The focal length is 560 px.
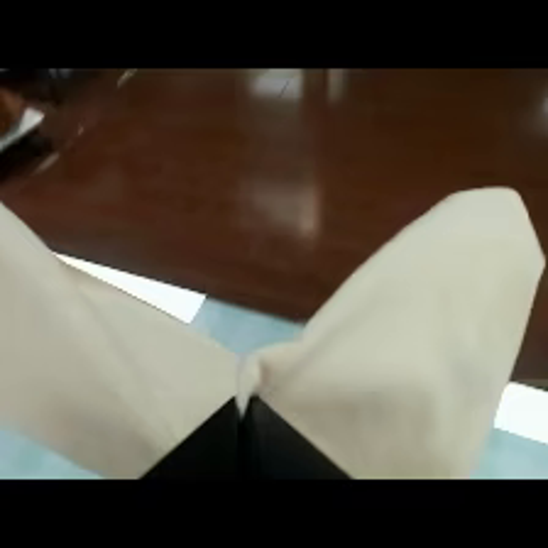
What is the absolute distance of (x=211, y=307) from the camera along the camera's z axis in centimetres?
87.5
